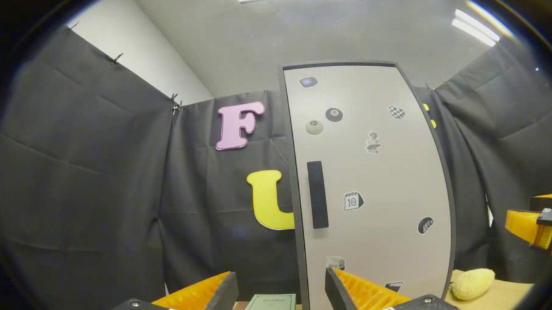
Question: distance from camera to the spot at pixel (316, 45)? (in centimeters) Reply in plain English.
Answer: Measured from the camera, the spot at pixel (316, 45) is 200.1 centimeters away.

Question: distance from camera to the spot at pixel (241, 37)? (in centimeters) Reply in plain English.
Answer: Measured from the camera, the spot at pixel (241, 37) is 186.3 centimeters away.

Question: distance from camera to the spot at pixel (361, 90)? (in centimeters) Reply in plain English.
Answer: Measured from the camera, the spot at pixel (361, 90) is 50.8 centimeters away.

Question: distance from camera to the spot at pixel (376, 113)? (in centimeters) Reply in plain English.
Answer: Measured from the camera, the spot at pixel (376, 113) is 46.8 centimeters away.

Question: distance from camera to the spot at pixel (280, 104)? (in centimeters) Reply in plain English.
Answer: Measured from the camera, the spot at pixel (280, 104) is 119.5 centimeters away.

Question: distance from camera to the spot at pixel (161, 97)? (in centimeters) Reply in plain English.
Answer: Measured from the camera, the spot at pixel (161, 97) is 117.2 centimeters away.

